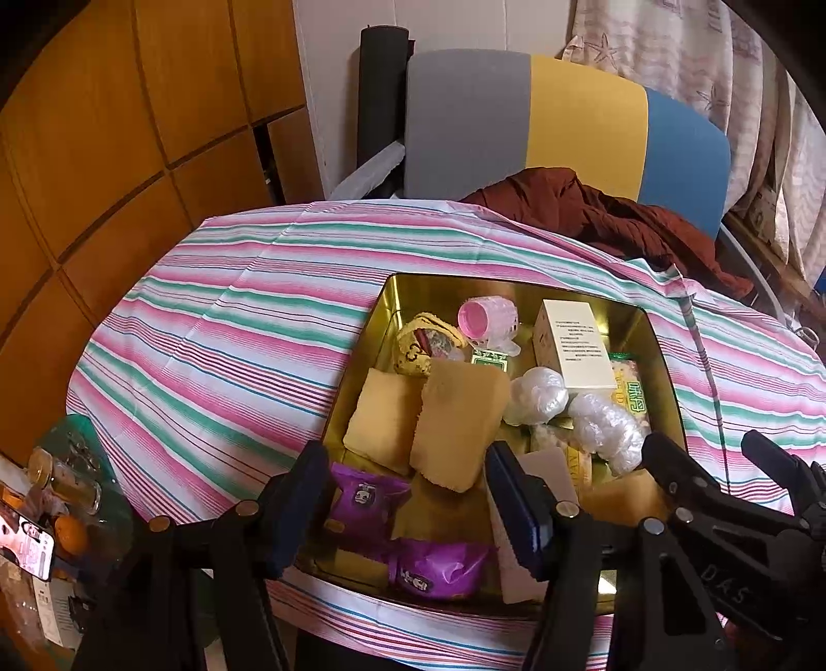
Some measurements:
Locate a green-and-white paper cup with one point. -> I can't spot any green-and-white paper cup.
Find a white box. Give the pixel, then the depth in cm. -> (573, 346), 23.1 cm
Where in the image do you see the open gold tin, and how far from the camera (in cm)? -> (362, 372), 25.2 cm
Where in the image do you see a striped tablecloth, and how far from the camera (in cm)? -> (233, 331), 34.0 cm
Point to a pink hair roller, then give the depth in cm. -> (488, 320), 25.0 cm
